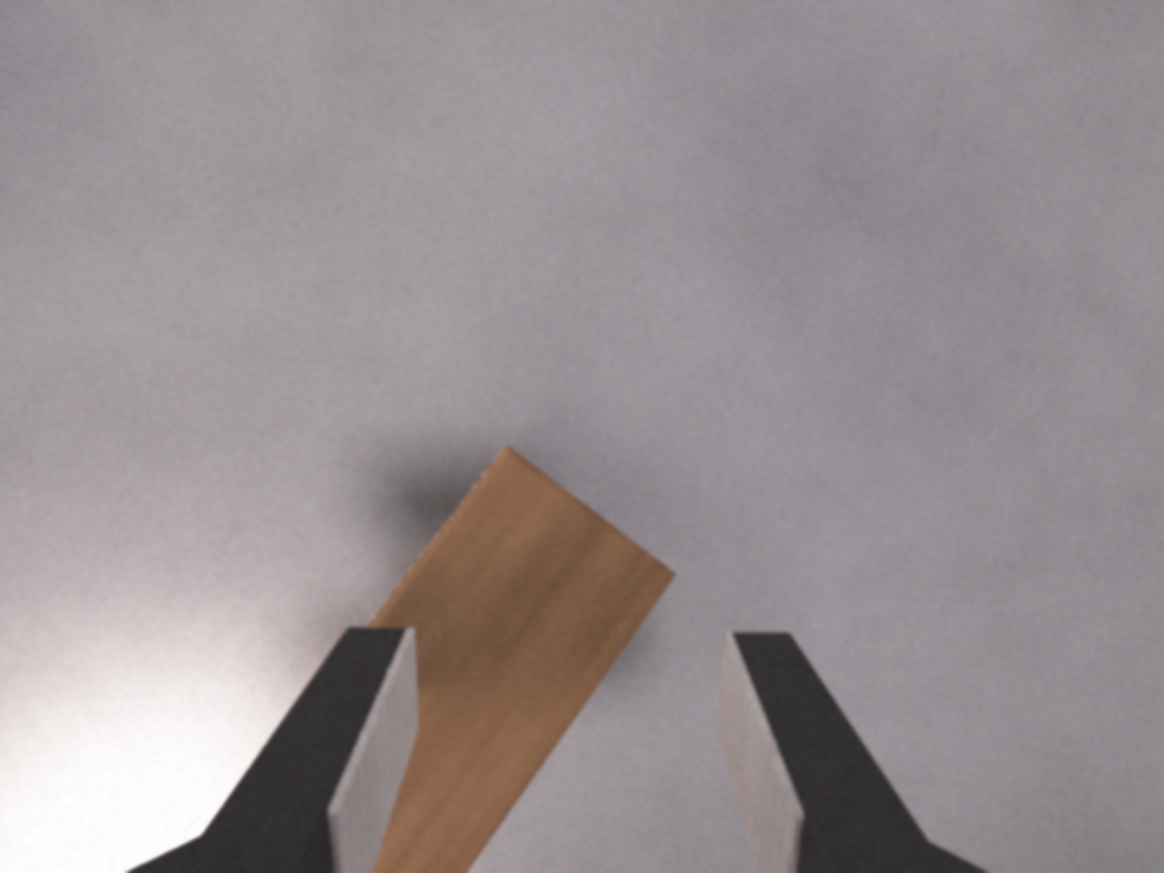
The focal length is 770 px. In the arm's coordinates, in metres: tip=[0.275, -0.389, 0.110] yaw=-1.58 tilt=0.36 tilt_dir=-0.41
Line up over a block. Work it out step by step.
Block: pixel (504, 653)
Going straight down, the gripper lands at: (556, 661)
Gap right in the picture ≈ -0.007 m
Gap up in the picture ≈ 0.001 m
Picture right, in the arm's axes = (cos(yaw), sin(yaw)) = (cos(-1.58), sin(-1.58)) = (-0.009, -1.000)
Picture up, in the arm's axes = (-sin(yaw), cos(yaw)) = (1.000, -0.009)
Move = gap right × picture right + gap up × picture up = -0.007 × (-0.009, -1.000) + 0.001 × (1.000, -0.009) = (0.001, 0.007) m
Target = tip + move = (0.275, -0.389) + (0.001, 0.007) = (0.276, -0.382) m
Distance to move = √(0.001² + 0.007²) = 0.007 m
Lined up already (within 0.02 m)? 0.007 < 0.02, so yes
